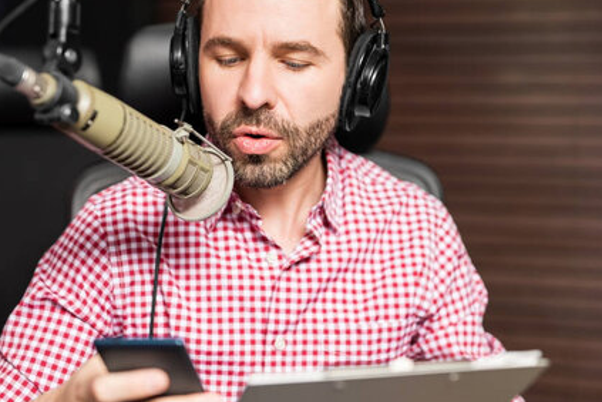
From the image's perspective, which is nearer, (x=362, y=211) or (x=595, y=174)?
(x=362, y=211)

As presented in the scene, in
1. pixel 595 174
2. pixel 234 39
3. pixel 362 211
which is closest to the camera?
pixel 234 39

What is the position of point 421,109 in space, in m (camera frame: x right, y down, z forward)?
(0.36, -0.27, 2.34)

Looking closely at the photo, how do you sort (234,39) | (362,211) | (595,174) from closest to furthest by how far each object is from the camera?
(234,39)
(362,211)
(595,174)

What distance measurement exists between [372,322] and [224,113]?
0.36 metres

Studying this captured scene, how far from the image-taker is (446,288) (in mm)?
1172

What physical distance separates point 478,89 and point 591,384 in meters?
0.90

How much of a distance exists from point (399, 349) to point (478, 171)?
124 centimetres

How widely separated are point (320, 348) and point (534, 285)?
1325 millimetres

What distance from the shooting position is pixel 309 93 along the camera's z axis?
40.0 inches

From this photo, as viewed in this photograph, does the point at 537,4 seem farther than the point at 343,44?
Yes

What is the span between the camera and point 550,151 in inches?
86.7

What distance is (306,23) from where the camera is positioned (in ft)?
3.29

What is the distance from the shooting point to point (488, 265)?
2295 millimetres

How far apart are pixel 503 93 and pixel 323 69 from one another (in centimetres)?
133

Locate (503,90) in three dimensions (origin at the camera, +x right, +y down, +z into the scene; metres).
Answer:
(0.58, -0.31, 2.23)

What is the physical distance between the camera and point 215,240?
110 cm

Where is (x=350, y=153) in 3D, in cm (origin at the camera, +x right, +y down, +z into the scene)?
(8, -8, 131)

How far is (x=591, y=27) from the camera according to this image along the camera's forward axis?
2.12 m

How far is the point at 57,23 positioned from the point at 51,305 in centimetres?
52

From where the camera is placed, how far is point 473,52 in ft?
7.38

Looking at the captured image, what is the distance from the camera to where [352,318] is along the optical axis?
111 cm

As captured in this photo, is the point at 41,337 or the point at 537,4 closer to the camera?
the point at 41,337
